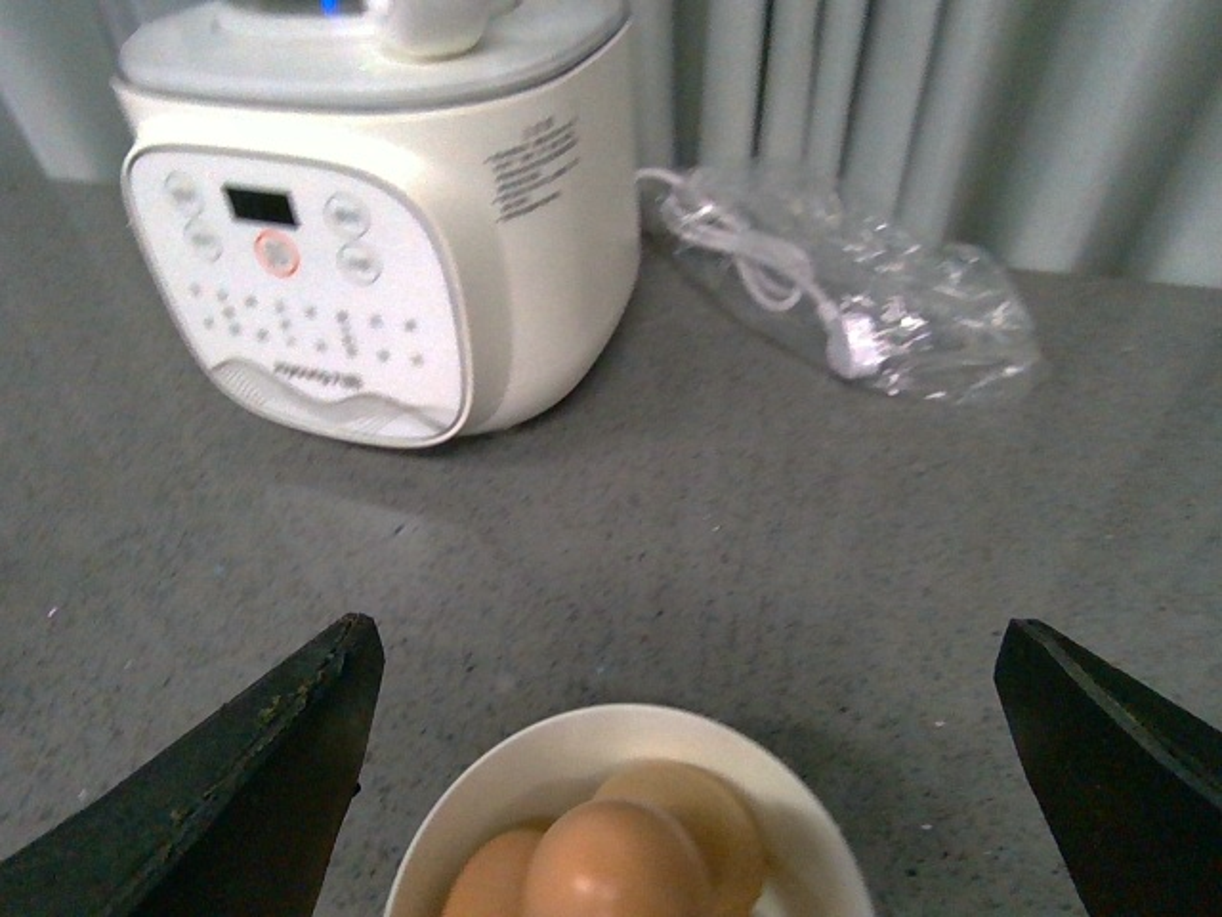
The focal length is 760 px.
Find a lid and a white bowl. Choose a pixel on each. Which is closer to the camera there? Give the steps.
Lid: pixel (325, 37), depth: about 28.7 cm
White bowl: pixel (545, 768), depth: about 21.7 cm
Compare the depths: 21.7 < 28.7
Closer: white bowl
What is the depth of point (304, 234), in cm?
28.5
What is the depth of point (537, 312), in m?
0.324
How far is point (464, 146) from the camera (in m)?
0.268
